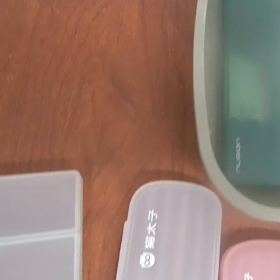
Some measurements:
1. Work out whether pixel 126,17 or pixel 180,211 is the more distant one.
Pixel 126,17
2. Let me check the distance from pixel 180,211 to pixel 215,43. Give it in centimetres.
Roughly 15.5cm
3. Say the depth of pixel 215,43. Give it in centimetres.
Roughly 32.6cm
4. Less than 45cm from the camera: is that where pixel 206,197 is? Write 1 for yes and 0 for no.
1
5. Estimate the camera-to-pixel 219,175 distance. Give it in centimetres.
Roughly 24.1cm
